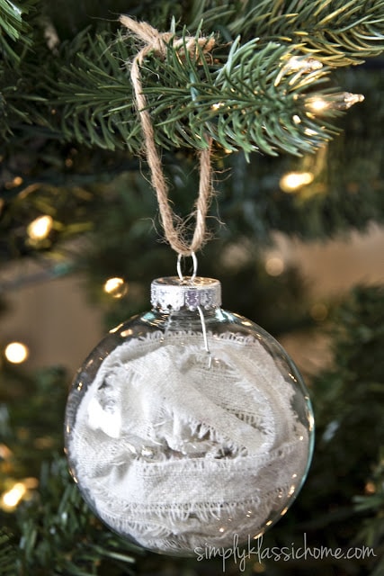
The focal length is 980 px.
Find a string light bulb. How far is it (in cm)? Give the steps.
Location: (333, 102)
Edges: (306, 105), (363, 97)
Span in the image = √((363 − 306)² + (105 − 97)²) = 58 px
Actual span ≈ 1.5 cm
Distance = focal length × actual span ÷ span in the image = 980 × 1.5 ÷ 58 = 25.3 cm
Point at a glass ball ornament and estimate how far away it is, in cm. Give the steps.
Location: (189, 423)
Edges: (186, 277), (192, 555)
Span in the image = √((192 − 186)² + (555 − 277)²) = 278 px
Actual span ≈ 8.3 cm
Distance = focal length × actual span ÷ span in the image = 980 × 8.3 ÷ 278 = 29.3 cm
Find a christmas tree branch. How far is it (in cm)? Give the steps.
Location: (200, 98)
Edges: (57, 95), (345, 106)
Span in the image = √((345 − 57)² + (106 − 95)²) = 288 px
Actual span ≈ 8.0 cm
Distance = focal length × actual span ÷ span in the image = 980 × 8.0 ÷ 288 = 27.2 cm
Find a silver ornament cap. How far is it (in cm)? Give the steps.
Location: (185, 292)
Edges: (151, 293), (220, 292)
Span in the image = √((220 − 151)² + (293 − 292)²) = 69 px
Actual span ≈ 2.1 cm
Distance = focal length × actual span ÷ span in the image = 980 × 2.1 ÷ 69 = 29.8 cm
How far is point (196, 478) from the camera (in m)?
0.29
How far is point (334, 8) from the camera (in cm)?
29.0
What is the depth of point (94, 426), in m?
0.30
